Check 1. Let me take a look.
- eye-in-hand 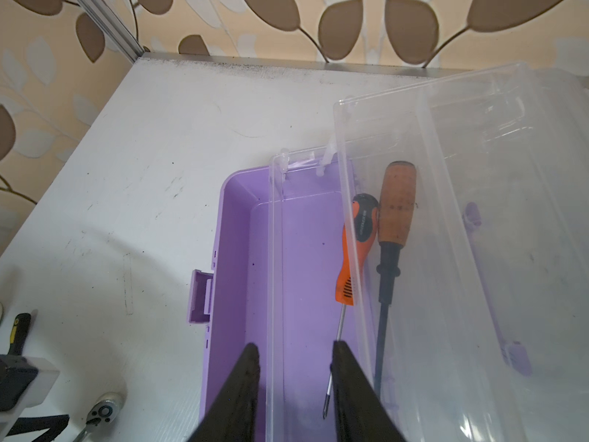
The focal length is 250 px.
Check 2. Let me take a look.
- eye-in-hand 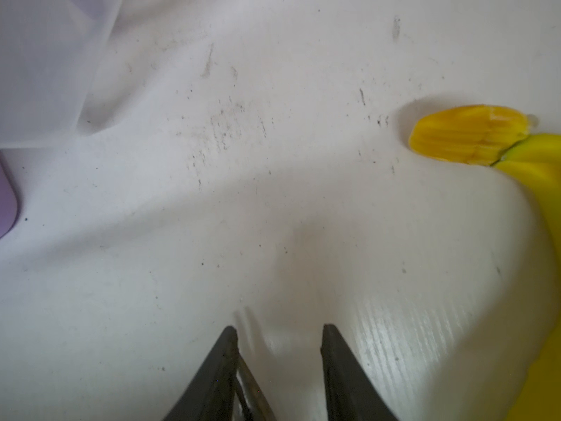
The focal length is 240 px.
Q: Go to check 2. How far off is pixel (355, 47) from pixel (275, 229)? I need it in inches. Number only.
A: 4.4
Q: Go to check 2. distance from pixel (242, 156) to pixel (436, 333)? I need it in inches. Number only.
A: 5.3
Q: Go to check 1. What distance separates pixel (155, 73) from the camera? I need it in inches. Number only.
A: 21.5
